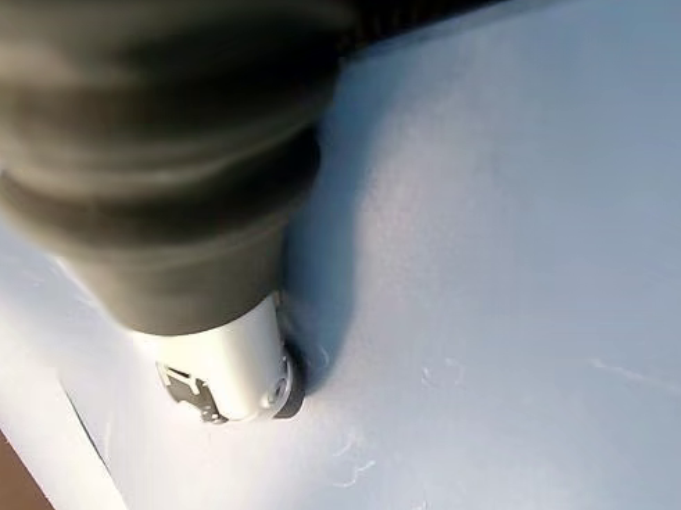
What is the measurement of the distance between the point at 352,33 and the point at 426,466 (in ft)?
0.28

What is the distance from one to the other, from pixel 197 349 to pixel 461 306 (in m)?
0.05

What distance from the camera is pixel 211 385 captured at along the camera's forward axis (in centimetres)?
9.1

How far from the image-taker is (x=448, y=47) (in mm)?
64

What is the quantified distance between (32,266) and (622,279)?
17.0 centimetres

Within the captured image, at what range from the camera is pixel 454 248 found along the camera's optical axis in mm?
73

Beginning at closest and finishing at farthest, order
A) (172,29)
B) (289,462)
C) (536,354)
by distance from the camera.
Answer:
1. (172,29)
2. (536,354)
3. (289,462)

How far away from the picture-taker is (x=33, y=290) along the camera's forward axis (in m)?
0.16

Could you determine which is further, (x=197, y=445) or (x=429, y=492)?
(x=197, y=445)

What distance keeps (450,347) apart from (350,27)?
0.180ft

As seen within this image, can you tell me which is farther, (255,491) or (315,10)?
(255,491)

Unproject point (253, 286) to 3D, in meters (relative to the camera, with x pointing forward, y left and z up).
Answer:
(0.080, 0.016, -0.006)

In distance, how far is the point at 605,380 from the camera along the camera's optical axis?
6.9 cm

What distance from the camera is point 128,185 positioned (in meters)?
0.06

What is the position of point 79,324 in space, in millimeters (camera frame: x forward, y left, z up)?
(151, 88, -24)

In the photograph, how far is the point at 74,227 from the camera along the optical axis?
0.214ft

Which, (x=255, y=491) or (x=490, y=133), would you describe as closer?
(x=490, y=133)

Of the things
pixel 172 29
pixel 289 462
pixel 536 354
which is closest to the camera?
pixel 172 29

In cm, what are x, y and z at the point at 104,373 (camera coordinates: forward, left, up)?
(15.3, 8.2, -4.2)

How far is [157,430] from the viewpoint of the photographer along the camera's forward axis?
0.15 meters

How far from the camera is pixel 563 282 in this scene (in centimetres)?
6.7

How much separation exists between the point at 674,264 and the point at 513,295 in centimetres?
2.2
